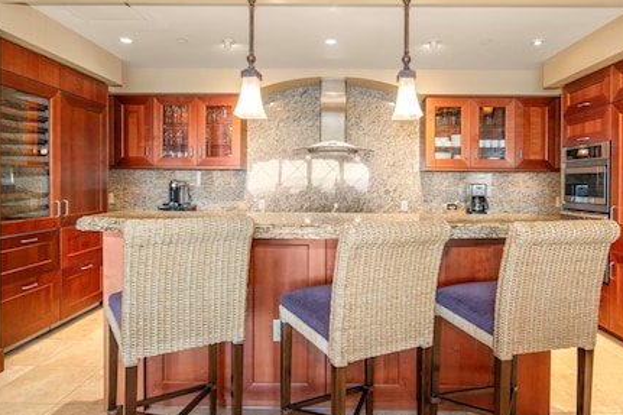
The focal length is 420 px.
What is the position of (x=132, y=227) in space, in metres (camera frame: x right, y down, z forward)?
(-0.59, 0.07, 1.46)

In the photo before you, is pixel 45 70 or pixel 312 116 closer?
pixel 45 70

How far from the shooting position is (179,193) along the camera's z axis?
4698 millimetres

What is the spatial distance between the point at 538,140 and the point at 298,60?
262cm

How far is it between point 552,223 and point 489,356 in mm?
961

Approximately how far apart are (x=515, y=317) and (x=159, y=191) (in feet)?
13.8

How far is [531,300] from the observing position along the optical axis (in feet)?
4.97

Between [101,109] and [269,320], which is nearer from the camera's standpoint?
[269,320]

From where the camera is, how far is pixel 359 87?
4726 mm

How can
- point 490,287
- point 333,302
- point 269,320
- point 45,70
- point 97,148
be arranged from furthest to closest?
1. point 97,148
2. point 45,70
3. point 269,320
4. point 490,287
5. point 333,302

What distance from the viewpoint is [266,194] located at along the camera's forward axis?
481cm

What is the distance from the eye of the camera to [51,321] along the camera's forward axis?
3550 millimetres

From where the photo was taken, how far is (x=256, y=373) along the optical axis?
2.25m

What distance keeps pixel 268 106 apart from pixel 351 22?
1.80 metres

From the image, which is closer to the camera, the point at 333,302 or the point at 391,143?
the point at 333,302

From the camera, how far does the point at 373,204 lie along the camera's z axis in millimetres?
4714

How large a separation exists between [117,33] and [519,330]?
3670 mm

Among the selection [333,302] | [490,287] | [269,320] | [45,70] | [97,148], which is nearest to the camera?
[333,302]

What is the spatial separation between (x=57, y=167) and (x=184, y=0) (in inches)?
74.3

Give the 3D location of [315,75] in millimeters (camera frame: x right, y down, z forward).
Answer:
(55, -1364, 4390)

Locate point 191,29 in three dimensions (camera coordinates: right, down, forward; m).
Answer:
(-0.95, -1.42, 3.45)

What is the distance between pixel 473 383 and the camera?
2137mm

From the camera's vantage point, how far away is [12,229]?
3.13 m
